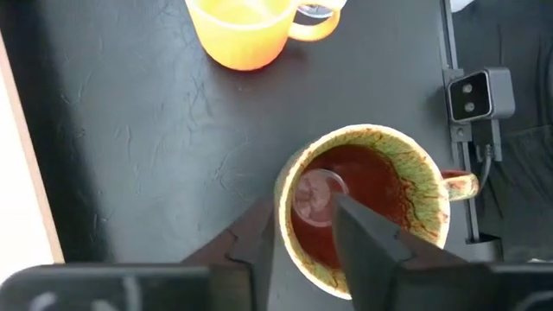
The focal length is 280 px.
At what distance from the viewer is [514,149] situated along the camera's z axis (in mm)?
548

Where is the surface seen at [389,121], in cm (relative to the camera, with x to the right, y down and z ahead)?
(11.1, -3.7, 27.9)

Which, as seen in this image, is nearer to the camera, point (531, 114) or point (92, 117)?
point (92, 117)

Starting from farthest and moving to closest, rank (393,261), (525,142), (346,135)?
(525,142) → (346,135) → (393,261)

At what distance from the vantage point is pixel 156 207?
0.246 metres

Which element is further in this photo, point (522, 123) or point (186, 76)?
point (522, 123)

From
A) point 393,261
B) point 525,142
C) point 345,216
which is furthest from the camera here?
point 525,142

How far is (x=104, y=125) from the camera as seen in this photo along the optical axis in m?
0.241

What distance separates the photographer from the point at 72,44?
23.9 cm

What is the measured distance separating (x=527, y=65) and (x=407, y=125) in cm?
49.4

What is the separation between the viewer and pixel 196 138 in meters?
0.252

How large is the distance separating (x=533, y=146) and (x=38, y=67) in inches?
30.97

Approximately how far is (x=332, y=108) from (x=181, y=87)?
141 mm

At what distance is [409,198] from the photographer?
0.615 ft

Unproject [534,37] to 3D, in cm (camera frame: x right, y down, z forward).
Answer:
(52.2, -24.6, 56.6)

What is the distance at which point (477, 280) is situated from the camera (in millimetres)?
38

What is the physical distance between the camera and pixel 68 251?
0.235 metres

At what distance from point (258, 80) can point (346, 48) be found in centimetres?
9.3

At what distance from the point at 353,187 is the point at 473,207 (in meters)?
0.143

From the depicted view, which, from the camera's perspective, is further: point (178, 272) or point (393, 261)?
point (393, 261)

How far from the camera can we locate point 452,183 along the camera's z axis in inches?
7.22

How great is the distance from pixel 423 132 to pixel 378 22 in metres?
0.120

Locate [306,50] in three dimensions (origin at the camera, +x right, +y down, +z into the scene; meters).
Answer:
(0.027, -0.104, 0.269)
